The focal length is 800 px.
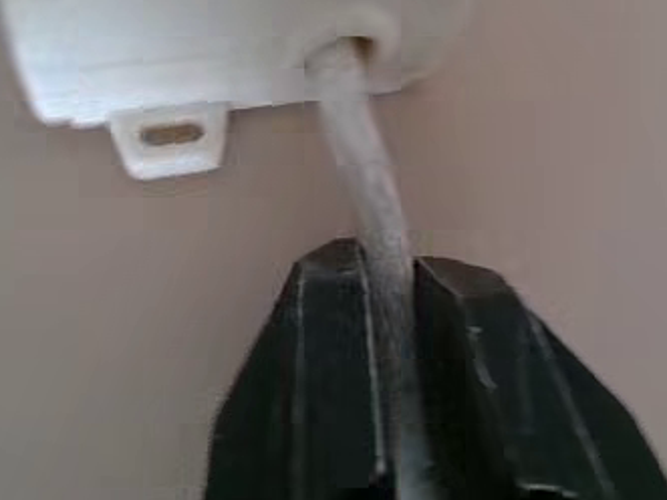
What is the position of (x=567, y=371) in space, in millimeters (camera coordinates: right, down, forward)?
(21, 11, 71)

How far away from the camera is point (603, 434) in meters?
0.068

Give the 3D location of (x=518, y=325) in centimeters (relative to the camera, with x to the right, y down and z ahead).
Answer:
(1.7, 0.7, 7.5)

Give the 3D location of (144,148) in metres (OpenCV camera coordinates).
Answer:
(-0.029, -0.016, 0.120)

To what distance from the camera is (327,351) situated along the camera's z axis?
0.071 m

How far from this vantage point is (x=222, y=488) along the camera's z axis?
0.063m

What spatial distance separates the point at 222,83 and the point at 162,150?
0.018 m

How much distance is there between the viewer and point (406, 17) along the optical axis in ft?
0.364

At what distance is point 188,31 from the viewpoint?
0.101 m

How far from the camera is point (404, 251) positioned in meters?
0.098

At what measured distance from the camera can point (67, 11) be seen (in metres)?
0.094

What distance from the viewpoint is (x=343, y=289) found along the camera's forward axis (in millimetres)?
82

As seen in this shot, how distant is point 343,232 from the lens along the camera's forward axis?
0.126 metres
